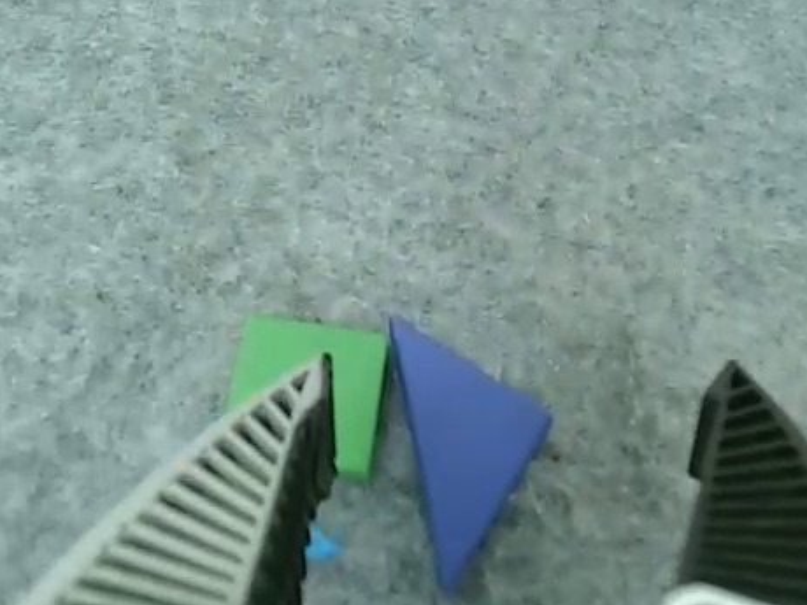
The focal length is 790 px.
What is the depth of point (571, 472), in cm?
19.8
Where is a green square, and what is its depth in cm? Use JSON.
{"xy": [276, 346], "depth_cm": 19.0}
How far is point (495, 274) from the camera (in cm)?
22.5
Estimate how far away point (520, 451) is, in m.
0.188
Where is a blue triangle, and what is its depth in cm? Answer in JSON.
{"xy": [479, 432], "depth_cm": 18.9}
